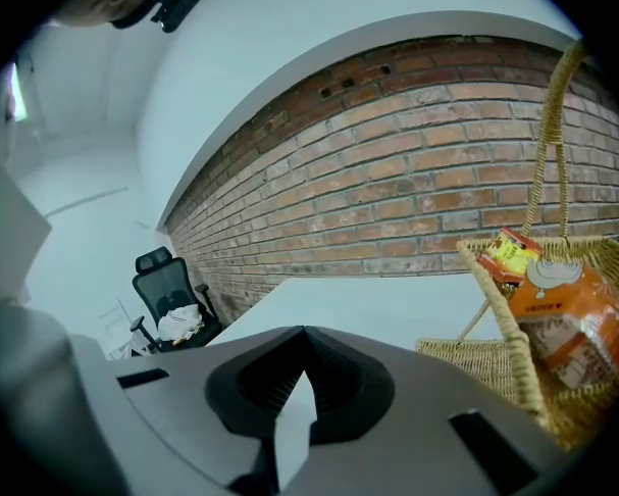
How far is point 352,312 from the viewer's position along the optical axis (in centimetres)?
37.9

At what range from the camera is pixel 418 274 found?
0.426 metres

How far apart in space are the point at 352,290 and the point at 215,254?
985 millimetres

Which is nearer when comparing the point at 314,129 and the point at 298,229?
the point at 314,129

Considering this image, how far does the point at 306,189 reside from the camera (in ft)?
1.692

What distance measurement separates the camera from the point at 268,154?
1.758ft

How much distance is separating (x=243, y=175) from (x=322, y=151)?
39.3 cm

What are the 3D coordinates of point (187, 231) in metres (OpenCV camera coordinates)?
(-1.118, -0.157, 1.193)

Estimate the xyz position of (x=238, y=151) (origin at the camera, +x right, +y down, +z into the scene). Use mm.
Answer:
(-323, -440, 602)

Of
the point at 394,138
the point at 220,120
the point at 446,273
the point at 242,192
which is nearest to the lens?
the point at 394,138

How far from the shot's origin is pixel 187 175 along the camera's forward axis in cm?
69.0

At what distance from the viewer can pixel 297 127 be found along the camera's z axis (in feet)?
1.469

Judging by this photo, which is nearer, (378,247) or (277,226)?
(378,247)

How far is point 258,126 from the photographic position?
0.508 metres

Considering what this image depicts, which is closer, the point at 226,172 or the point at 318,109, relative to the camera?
the point at 318,109

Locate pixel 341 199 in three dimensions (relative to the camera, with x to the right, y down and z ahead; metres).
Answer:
(0.100, -0.153, 0.473)

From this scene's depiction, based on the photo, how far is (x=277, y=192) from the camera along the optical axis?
57.8 cm

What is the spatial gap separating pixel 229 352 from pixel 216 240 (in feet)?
3.469

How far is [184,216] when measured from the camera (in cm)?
113.2

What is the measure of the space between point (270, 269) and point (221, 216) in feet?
1.432

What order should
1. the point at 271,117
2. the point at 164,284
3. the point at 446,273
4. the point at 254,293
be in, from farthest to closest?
the point at 164,284 → the point at 254,293 → the point at 271,117 → the point at 446,273

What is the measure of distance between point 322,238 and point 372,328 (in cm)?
33.6

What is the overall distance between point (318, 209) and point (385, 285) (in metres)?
0.330
